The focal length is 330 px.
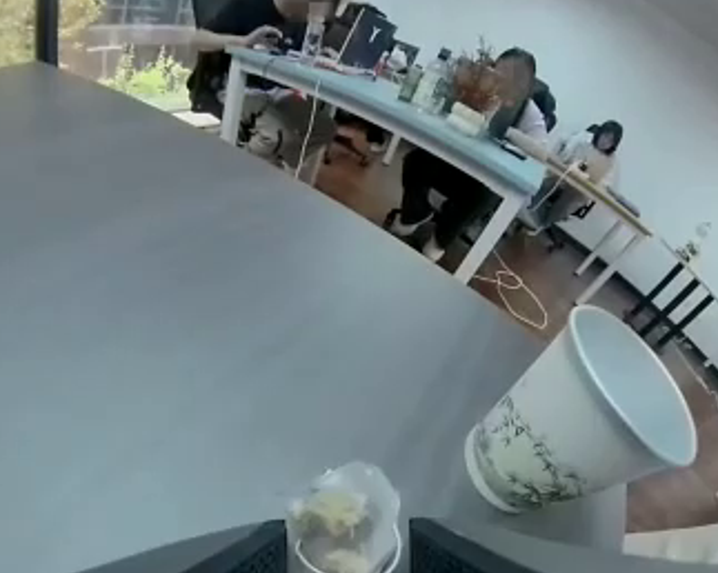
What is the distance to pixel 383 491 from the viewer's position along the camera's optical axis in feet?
0.437

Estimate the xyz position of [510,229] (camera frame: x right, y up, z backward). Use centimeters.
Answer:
(140.9, 56.3, -306.4)

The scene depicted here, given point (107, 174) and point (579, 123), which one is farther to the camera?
point (579, 123)

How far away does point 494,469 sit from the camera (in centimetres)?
14.0

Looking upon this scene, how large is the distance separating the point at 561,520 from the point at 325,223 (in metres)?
0.284

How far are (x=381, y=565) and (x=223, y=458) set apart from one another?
0.082 metres

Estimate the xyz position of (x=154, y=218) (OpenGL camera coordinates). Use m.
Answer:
(-0.151, 0.055, -0.231)

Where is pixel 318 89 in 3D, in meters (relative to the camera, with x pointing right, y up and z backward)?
(-0.126, 0.655, -1.068)

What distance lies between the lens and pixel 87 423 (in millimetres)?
112

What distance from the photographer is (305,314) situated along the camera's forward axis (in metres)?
0.208

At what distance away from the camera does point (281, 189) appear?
0.323 meters

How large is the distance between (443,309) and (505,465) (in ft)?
0.458

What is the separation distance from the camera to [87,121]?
33.7 centimetres

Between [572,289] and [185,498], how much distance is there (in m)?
3.162

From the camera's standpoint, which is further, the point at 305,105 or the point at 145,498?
the point at 305,105

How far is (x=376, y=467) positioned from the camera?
5.61 inches

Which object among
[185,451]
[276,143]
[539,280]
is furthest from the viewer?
[539,280]

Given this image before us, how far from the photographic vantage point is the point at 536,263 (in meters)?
2.731

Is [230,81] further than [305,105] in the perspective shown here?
No

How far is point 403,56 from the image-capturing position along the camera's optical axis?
2.806 m

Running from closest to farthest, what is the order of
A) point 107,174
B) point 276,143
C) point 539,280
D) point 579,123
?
point 107,174 → point 276,143 → point 539,280 → point 579,123

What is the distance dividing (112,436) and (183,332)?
67 mm

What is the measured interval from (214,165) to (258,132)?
1.328m
